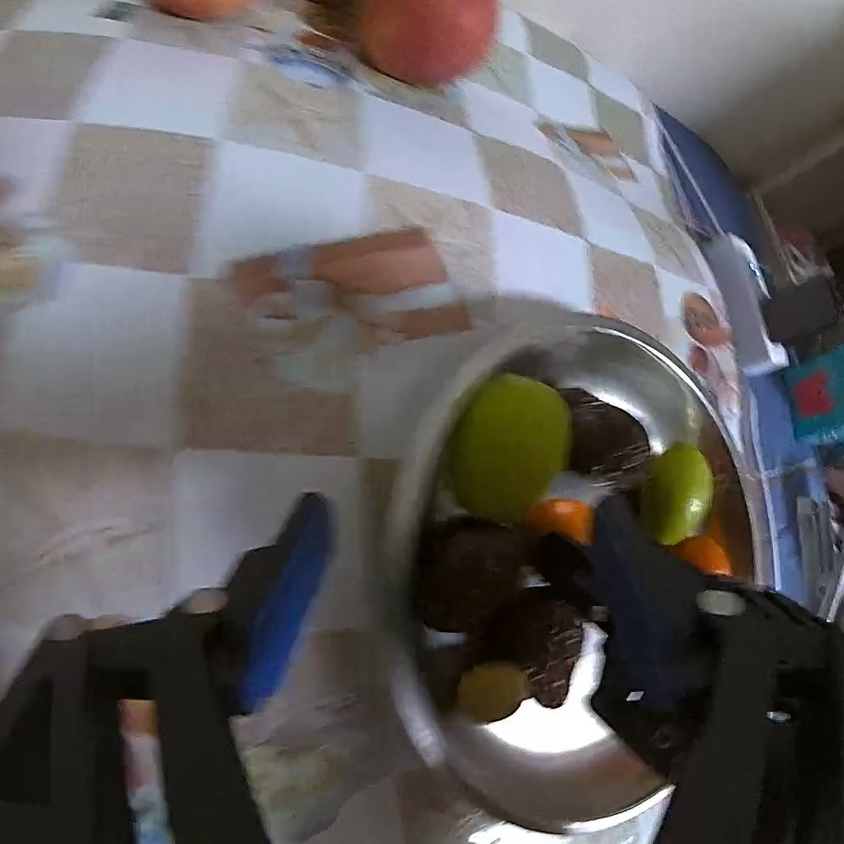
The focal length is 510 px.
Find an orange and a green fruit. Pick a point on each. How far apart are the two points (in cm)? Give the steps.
Orange: pixel (555, 515), depth ~ 18.8 cm
Green fruit: pixel (513, 433), depth ~ 17.0 cm
Offset in the image plane ~ 4.0 cm
Depth offset = 18.8 - 17.0 = 1.8 cm
Total distance = sqrt(offset in the image plane**2 + depth offset**2) = sqrt(4.0**2 + 1.8**2) = 4.4 cm
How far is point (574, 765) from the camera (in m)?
0.173
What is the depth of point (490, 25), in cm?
23.3
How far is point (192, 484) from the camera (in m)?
0.146
